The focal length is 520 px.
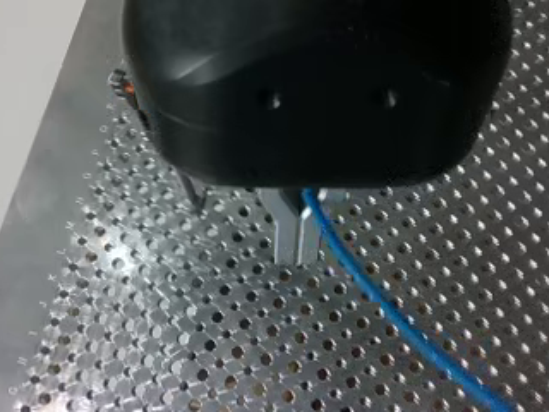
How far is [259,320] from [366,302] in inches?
3.00

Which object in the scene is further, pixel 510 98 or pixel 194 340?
pixel 510 98

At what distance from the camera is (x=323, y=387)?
35.2 cm

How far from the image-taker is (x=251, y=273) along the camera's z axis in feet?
1.23

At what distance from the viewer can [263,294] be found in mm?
370

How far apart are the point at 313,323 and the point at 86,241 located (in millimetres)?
175

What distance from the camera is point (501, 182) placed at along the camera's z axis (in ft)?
1.31

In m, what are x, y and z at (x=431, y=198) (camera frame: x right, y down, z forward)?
(0.117, -0.006, 0.395)

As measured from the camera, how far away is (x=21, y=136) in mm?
402

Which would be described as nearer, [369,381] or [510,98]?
[369,381]

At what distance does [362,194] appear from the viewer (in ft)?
1.29

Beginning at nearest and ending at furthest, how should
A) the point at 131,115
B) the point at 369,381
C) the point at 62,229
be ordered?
the point at 369,381
the point at 62,229
the point at 131,115

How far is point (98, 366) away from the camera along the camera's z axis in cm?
35.2

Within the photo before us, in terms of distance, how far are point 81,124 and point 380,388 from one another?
29.6 cm

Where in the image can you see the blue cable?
(398,321)

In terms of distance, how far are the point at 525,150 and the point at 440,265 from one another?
11.8 centimetres

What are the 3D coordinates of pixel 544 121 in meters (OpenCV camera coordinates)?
(0.209, -0.066, 0.416)

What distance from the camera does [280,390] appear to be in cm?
35.2
